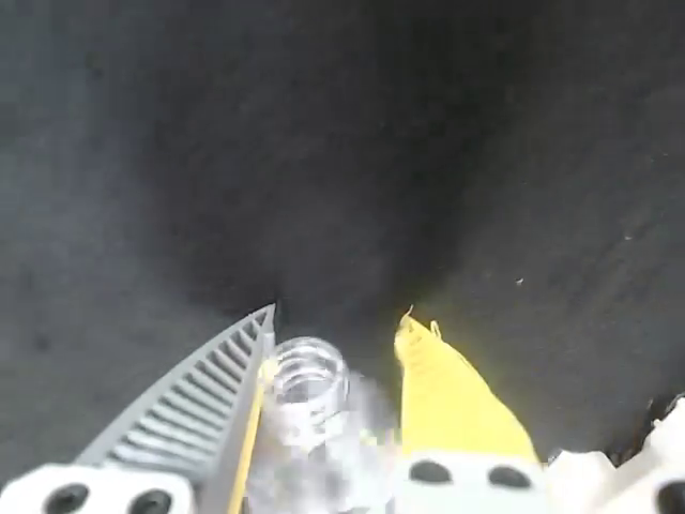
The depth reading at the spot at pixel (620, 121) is 11.4 cm.
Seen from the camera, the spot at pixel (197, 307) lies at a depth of 11.5 cm.
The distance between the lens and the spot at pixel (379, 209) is 11.1 cm.
